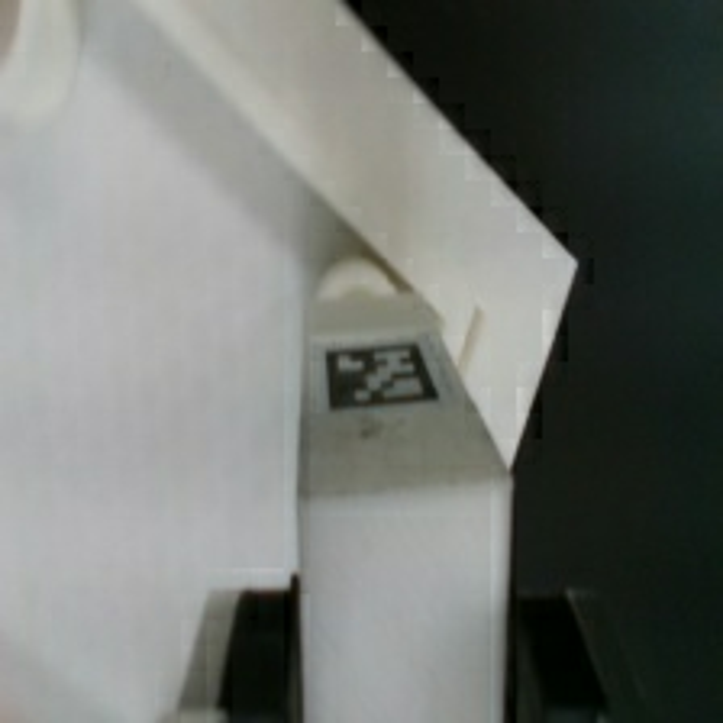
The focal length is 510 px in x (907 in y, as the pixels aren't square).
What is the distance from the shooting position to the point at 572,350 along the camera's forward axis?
0.591 feet

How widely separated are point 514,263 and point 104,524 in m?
0.143

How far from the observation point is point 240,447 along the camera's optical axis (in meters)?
0.176

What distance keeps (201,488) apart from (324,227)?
0.066 m

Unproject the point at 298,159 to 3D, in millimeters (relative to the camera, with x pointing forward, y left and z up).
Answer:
(140, 19, 30)

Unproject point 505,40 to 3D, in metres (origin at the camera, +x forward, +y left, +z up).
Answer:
(0.168, -0.045, 0.058)

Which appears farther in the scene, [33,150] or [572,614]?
[33,150]

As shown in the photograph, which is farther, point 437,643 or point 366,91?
point 366,91

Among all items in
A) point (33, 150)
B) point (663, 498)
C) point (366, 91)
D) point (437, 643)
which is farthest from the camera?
point (663, 498)

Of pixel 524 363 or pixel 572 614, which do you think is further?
pixel 524 363

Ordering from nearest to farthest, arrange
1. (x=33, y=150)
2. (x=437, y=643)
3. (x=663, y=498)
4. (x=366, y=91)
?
(x=437, y=643) < (x=366, y=91) < (x=33, y=150) < (x=663, y=498)

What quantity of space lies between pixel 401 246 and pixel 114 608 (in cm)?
12.3

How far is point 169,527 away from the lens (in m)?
0.177

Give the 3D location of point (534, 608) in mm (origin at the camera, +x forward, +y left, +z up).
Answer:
(81, -27, -23)

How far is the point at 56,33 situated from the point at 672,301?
0.204m

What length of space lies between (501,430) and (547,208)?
0.052m

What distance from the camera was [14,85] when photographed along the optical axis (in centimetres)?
13.7

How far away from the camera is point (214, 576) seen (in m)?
0.180

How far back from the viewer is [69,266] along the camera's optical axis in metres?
0.166

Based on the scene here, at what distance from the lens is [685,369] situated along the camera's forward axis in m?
0.184

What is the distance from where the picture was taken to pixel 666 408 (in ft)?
0.607

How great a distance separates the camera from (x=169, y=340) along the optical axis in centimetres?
17.0

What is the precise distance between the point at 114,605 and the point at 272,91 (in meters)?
0.116
